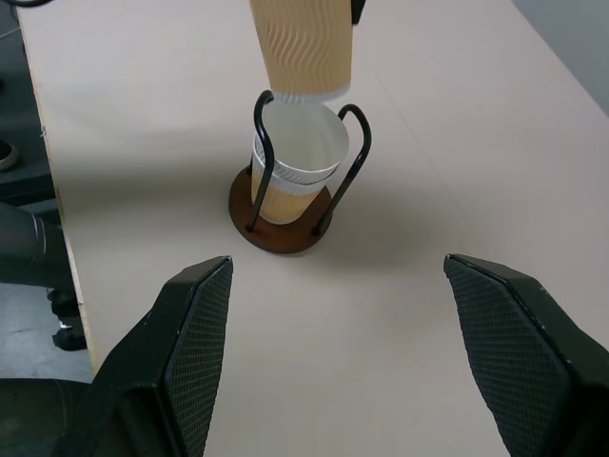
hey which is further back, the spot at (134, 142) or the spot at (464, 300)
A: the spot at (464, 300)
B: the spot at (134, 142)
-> B: the spot at (134, 142)
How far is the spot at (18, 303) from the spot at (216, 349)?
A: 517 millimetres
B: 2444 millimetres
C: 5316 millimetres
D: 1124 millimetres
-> D: 1124 millimetres
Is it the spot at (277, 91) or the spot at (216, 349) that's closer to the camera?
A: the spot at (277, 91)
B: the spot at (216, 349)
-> B: the spot at (216, 349)
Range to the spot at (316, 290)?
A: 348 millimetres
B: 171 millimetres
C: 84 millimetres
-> A: 348 millimetres
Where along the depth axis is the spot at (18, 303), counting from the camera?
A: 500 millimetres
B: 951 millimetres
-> B: 951 millimetres
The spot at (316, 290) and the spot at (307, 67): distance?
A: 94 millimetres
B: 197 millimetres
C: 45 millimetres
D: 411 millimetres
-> B: 197 millimetres
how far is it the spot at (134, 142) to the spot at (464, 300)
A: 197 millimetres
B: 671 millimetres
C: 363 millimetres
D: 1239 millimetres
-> C: 363 millimetres
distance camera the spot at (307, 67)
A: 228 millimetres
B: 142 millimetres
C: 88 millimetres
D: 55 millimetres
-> A: 228 millimetres
